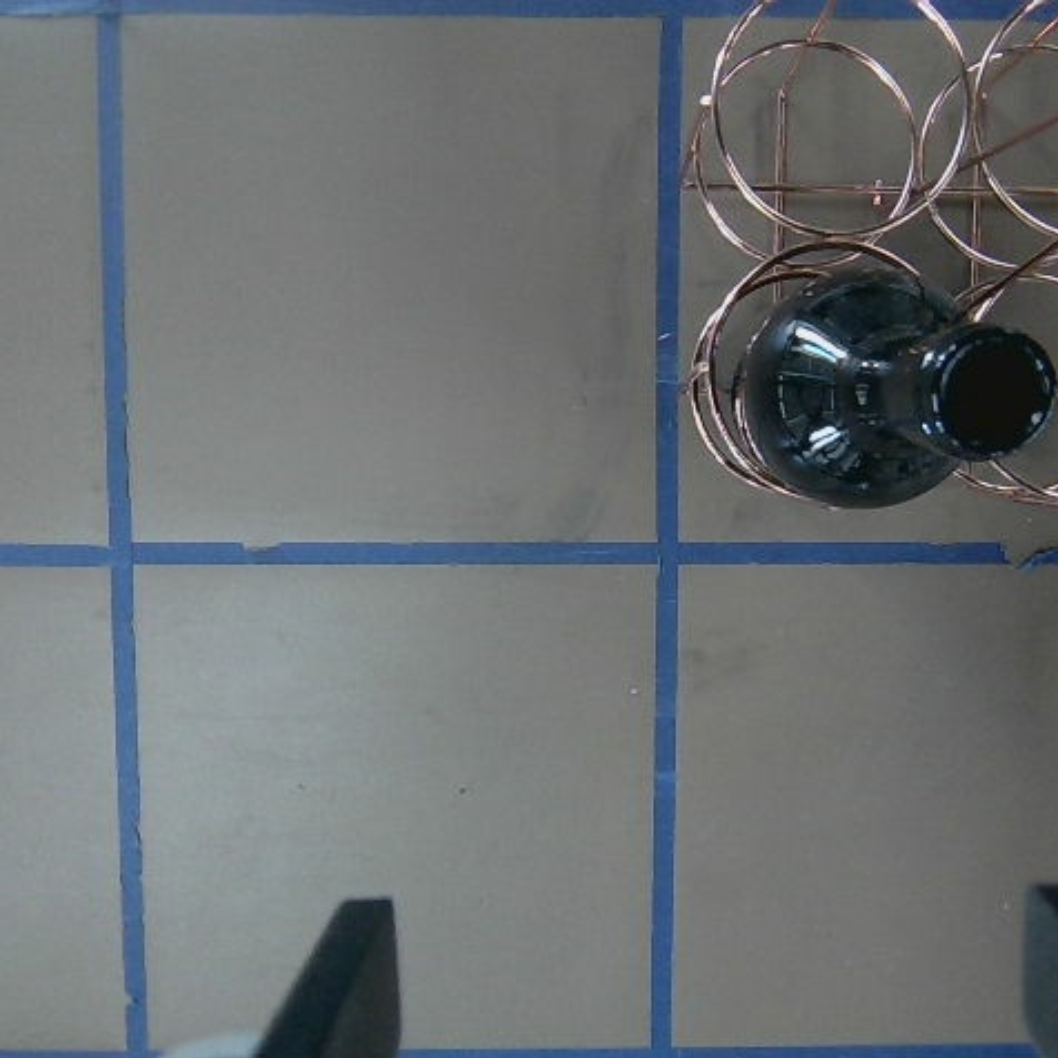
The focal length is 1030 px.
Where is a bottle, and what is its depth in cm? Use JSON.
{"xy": [872, 387], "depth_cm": 26.2}
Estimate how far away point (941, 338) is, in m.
0.22
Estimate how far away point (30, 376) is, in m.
0.45
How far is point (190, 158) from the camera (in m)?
0.45
